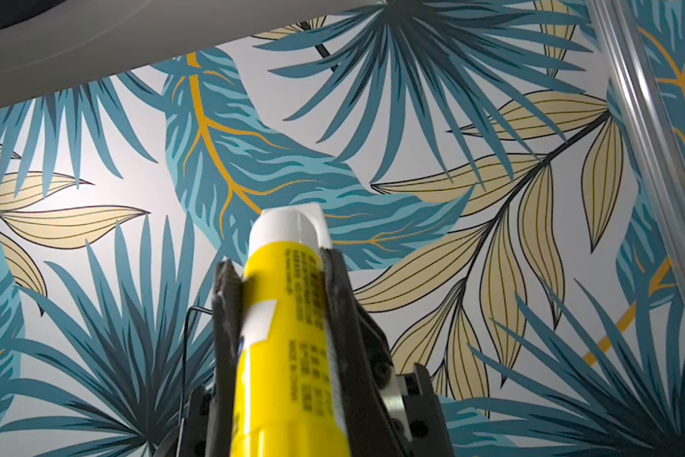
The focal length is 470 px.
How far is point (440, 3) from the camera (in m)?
0.676
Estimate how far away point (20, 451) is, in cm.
64.4
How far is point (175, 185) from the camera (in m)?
0.662
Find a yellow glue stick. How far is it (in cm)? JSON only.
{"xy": [288, 446], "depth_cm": 8.4}
